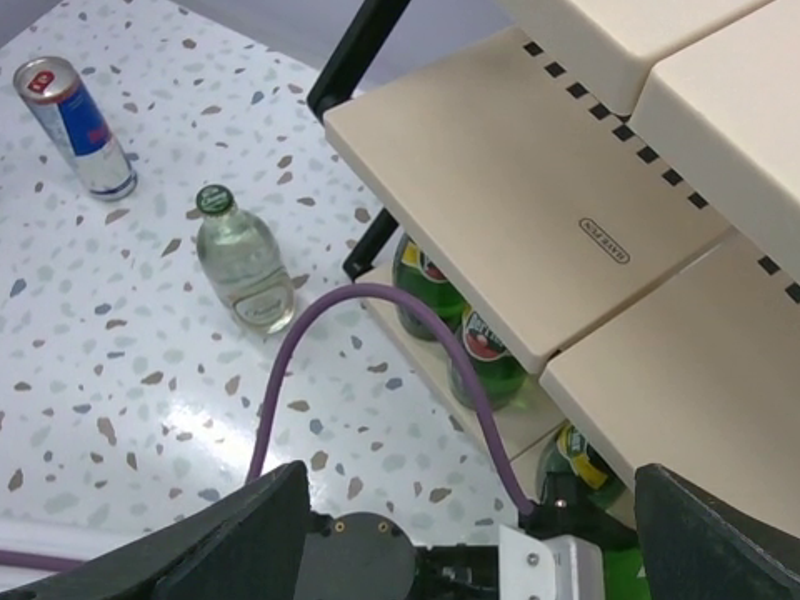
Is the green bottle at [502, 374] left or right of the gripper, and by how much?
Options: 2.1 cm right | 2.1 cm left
2.1 cm right
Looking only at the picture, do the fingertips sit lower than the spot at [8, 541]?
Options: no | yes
no
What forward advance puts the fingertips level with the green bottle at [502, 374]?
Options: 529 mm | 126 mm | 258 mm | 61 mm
258 mm
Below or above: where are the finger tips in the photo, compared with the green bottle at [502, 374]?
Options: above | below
below
